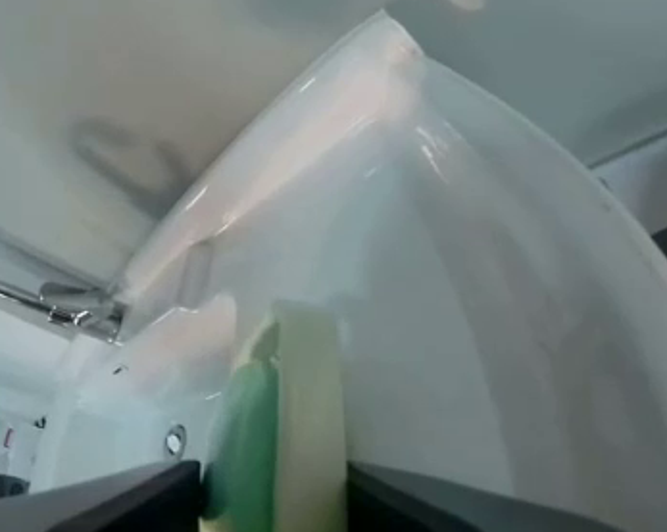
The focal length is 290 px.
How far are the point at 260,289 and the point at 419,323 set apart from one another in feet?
0.417

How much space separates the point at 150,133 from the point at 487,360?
0.445 m

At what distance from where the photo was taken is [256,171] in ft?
0.893

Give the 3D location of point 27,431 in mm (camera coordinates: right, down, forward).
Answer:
(-1592, 837, 831)

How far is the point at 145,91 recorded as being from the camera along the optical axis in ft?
0.993

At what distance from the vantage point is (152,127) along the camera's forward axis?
0.338 metres

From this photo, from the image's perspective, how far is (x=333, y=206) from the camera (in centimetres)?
21.3

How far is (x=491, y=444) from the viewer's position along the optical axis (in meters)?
0.086

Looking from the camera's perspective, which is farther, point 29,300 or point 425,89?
point 29,300

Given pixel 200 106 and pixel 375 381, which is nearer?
pixel 375 381

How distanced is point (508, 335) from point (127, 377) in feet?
1.555

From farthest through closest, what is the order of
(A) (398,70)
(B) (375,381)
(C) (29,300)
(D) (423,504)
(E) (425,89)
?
1. (C) (29,300)
2. (A) (398,70)
3. (E) (425,89)
4. (B) (375,381)
5. (D) (423,504)

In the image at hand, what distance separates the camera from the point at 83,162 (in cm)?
34.2

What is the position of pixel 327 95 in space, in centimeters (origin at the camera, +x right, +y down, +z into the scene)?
(0.0, -14.2, 23.5)

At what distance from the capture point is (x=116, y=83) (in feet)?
0.932

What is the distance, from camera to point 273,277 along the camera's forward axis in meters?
0.212

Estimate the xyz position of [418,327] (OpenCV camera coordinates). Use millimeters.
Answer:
(38, 26, 128)

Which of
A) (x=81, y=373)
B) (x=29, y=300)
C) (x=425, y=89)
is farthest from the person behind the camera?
(x=81, y=373)

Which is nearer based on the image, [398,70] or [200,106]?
[398,70]

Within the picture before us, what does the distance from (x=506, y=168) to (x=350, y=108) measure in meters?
0.154

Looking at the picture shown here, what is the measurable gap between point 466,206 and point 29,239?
28.91 inches

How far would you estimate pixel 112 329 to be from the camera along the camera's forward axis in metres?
0.352

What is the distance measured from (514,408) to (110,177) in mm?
531
